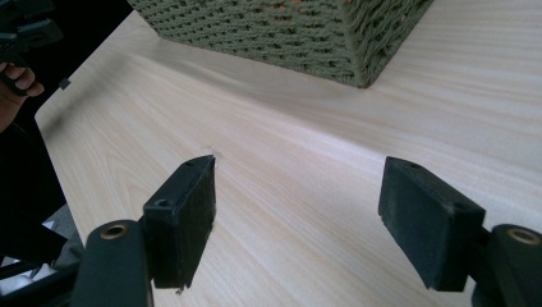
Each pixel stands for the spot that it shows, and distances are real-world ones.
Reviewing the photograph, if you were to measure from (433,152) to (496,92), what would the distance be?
50 mm

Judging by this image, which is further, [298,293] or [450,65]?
[450,65]

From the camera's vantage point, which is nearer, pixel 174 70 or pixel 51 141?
pixel 174 70

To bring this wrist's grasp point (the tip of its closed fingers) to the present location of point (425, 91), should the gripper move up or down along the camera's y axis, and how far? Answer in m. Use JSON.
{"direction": "up", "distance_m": 0.047}

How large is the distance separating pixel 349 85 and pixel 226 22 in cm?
13.5

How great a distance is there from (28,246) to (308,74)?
1.725 feet

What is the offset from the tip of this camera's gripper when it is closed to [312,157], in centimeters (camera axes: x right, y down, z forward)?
(2.1, -0.3, 8.5)

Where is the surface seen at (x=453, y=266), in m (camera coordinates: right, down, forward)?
(0.047, 0.029, 0.070)

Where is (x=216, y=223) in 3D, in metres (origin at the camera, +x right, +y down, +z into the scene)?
(-0.041, 0.053, 0.209)

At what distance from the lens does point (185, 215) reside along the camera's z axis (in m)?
0.072

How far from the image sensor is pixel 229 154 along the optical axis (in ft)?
0.787

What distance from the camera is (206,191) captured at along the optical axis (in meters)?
0.091

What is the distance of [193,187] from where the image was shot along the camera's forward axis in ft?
0.259

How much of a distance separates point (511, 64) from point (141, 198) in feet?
0.993

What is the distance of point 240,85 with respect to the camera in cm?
28.2

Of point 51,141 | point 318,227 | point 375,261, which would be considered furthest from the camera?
point 51,141

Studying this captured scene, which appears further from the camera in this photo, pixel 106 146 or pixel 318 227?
pixel 106 146

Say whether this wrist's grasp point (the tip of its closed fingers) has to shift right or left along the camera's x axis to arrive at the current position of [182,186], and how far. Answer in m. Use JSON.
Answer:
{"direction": "left", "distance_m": 0.034}

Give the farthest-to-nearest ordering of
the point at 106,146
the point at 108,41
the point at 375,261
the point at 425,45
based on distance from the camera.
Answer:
the point at 108,41
the point at 106,146
the point at 425,45
the point at 375,261

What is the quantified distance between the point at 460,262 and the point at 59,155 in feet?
1.633

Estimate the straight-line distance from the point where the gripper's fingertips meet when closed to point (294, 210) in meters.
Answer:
0.078

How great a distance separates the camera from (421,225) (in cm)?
7.8

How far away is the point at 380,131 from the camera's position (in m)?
0.183

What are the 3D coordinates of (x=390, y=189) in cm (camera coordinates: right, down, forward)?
(4.1, 1.3, 9.5)

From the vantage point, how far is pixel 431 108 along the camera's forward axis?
0.174 meters

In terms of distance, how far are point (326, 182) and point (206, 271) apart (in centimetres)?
10.3

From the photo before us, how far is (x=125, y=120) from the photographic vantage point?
14.32 inches
